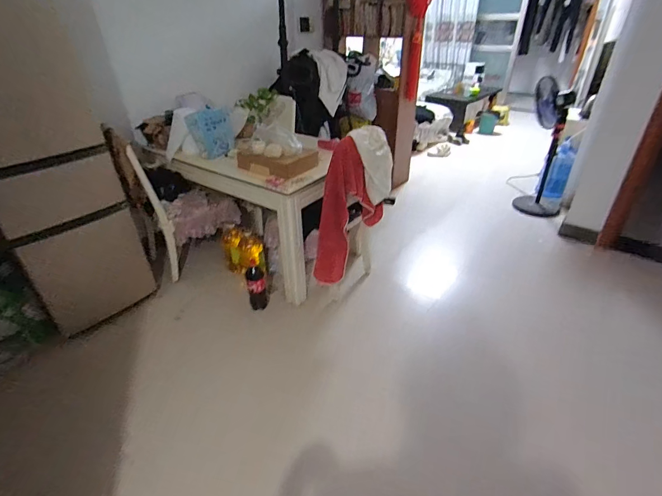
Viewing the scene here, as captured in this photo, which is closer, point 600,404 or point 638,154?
point 600,404

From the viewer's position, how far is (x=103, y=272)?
76.63 inches

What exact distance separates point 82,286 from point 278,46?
1.85 metres

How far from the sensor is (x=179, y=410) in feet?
4.76

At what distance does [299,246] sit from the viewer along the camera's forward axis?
184.5 cm

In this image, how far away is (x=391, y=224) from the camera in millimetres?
2840

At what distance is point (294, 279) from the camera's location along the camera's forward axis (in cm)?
192.8

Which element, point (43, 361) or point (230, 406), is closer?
point (230, 406)

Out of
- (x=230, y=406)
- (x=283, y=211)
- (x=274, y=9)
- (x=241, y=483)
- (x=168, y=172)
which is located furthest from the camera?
(x=274, y=9)

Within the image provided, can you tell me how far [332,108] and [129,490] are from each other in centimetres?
248.4

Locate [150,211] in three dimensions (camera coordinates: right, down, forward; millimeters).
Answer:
(-999, -203, 2008)

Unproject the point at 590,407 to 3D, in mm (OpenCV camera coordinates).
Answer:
(1188, 730, 1658)

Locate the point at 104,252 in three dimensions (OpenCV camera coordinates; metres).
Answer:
(-1.204, 0.025, 1.930)

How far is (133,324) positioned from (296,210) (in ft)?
3.71

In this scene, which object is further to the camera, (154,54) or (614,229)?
(614,229)

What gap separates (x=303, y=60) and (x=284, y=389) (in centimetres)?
224.3

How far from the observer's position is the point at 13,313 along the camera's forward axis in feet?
5.44

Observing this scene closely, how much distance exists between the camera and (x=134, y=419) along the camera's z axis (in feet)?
4.59

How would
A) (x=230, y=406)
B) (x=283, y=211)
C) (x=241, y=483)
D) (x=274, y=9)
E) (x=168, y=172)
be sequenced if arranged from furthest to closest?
(x=274, y=9), (x=168, y=172), (x=283, y=211), (x=230, y=406), (x=241, y=483)

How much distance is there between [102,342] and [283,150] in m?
1.41

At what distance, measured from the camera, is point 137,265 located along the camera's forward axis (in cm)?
205.0

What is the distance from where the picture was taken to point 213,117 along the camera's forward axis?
197.9cm

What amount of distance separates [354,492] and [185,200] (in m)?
1.63
